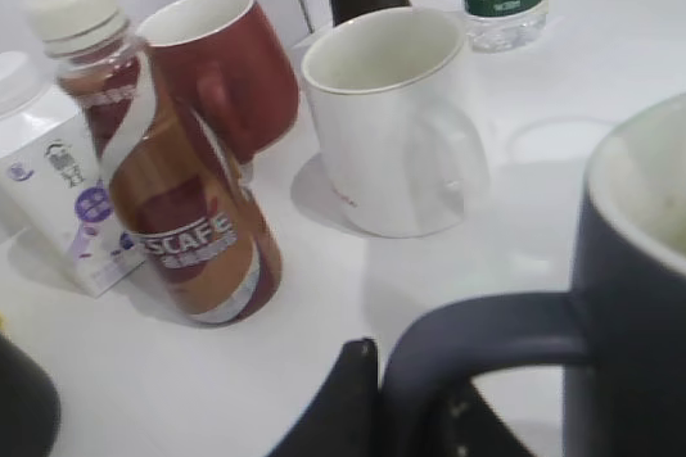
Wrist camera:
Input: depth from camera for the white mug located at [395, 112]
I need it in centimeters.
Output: Roughly 27.6 cm from the viewpoint.
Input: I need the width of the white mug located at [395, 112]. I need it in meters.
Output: Looks like 0.073 m.
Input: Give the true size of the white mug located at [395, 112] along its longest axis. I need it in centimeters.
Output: Looks like 11.8 cm.
